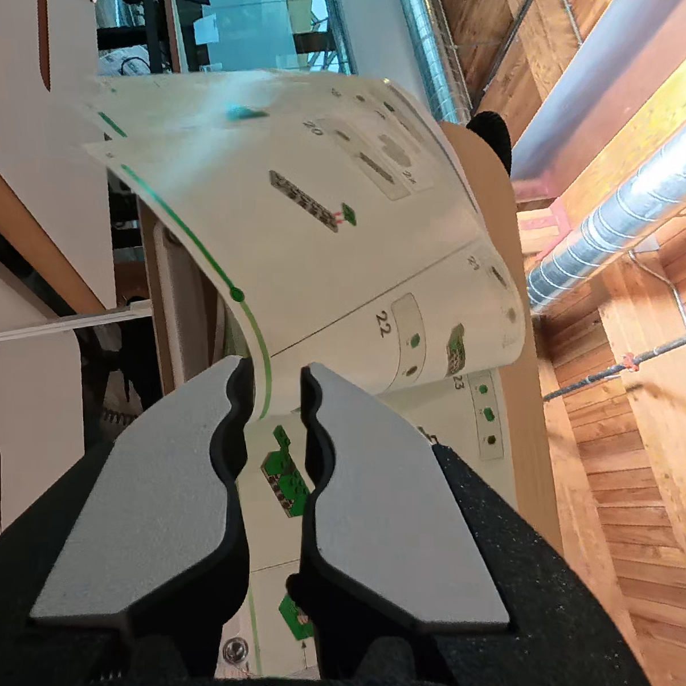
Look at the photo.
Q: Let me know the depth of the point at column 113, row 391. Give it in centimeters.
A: I'd estimate 222 cm.
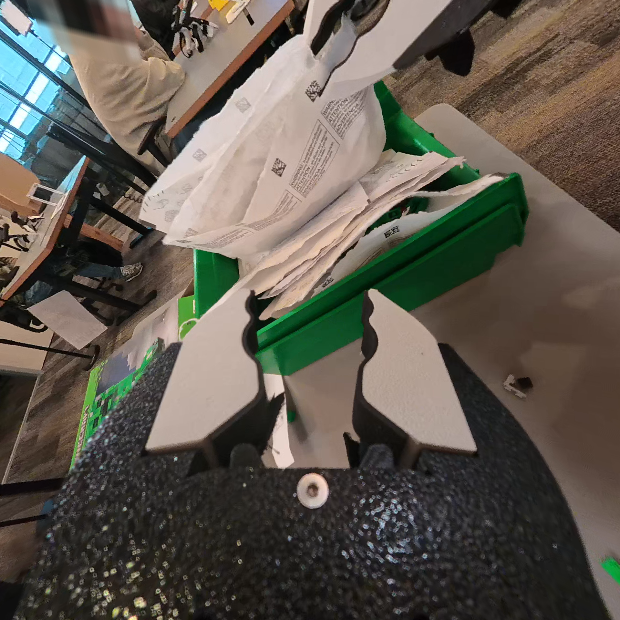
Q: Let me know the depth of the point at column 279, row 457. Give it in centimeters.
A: I'd estimate 28 cm.
